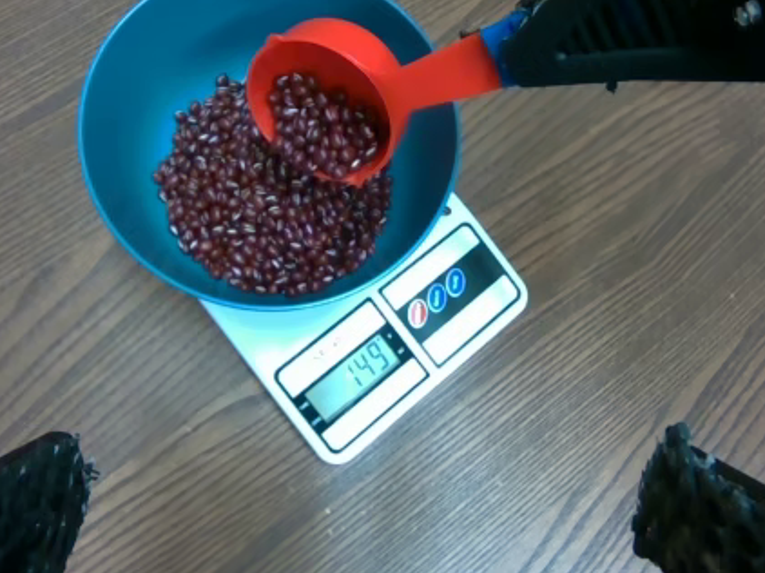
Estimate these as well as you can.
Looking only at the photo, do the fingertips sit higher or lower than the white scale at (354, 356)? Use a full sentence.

In the photo, the fingertips appear lower than the white scale at (354, 356).

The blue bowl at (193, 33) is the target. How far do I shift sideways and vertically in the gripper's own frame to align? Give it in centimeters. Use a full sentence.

The in-plane displacement from the gripper axis to the blue bowl at (193, 33) amounts to 9.1cm to the left and 4.4cm up.

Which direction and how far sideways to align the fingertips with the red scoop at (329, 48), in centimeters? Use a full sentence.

I need to move sideways to line up with the red scoop at (329, 48), and the move is 1.5cm to the left.

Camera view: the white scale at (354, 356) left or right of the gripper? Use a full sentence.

Relative to my fingers, the white scale at (354, 356) is on my left.

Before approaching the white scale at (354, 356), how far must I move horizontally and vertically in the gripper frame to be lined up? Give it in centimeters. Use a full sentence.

To line the gripper up with the white scale at (354, 356) in its own frame, it should move 1.0cm to the left and 11.7cm down.

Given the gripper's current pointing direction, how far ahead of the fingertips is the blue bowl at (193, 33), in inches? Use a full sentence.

Projected onto the approach axis, the distance from the fingertips to the blue bowl at (193, 33) comes to 9.6in.

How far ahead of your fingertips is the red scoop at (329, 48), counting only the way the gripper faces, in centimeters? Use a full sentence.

The forward distance from the fingertips along the approach axis to the red scoop at (329, 48) is 14.8cm.

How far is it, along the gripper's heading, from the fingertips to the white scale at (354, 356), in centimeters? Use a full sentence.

The white scale at (354, 356) lies ahead of the gripper tips, along the gripper axis, by 19.5cm.

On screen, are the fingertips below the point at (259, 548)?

No.

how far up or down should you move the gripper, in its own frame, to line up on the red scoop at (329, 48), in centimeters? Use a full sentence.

The up/down move of the end effector in its own frame that lines it up with the red scoop at (329, 48) is 4.8cm up.

